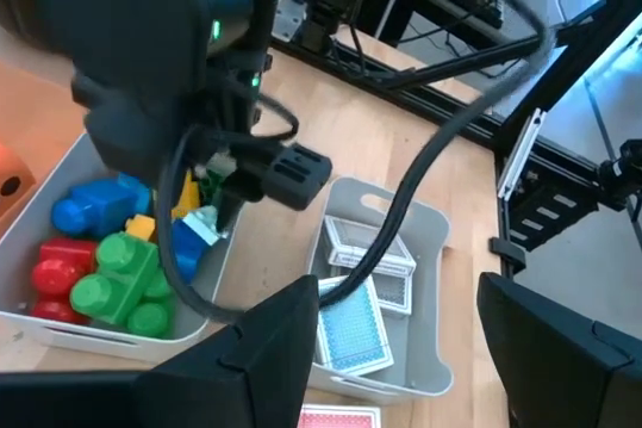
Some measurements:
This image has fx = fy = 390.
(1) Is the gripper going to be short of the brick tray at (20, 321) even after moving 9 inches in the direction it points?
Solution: no
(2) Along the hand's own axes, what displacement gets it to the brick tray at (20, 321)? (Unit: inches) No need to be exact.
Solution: Move the gripper 9 inches to the left, 3 inches down and 4 inches forward.
